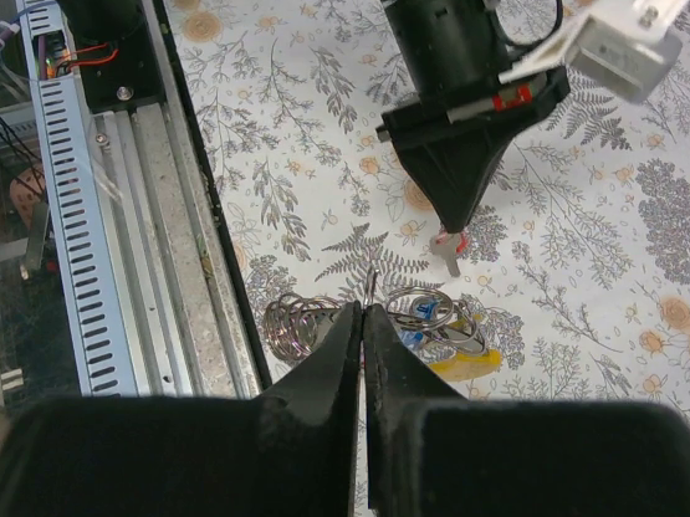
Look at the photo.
- i need the depth for the surface at (351, 193)
No need to be exact. Reply in plain English.
- Measured from the camera, the surface at (351, 193) is 0.45 m away.
- i need the depth for the surface at (234, 90)
No need to be exact. Reply in plain English.
- Measured from the camera, the surface at (234, 90) is 0.48 m away.
- i need the depth for the surface at (490, 77)
No need to be exact. Reply in plain English.
- Measured from the camera, the surface at (490, 77) is 0.24 m away.
- i need the depth for the surface at (459, 221)
No need to be exact. Reply in plain English.
- Measured from the camera, the surface at (459, 221) is 0.34 m away.
- i need the depth for the surface at (223, 353)
No need to be exact. Reply in plain English.
- Measured from the camera, the surface at (223, 353) is 0.40 m away.
- i need the depth for the surface at (121, 80)
No need to be exact. Reply in plain English.
- Measured from the camera, the surface at (121, 80) is 0.47 m away.
- What's the distance to the surface at (92, 283) from the camera position? No need to be exact. Reply in plain English.
- From where the picture was taken, the surface at (92, 283) is about 0.41 m away.
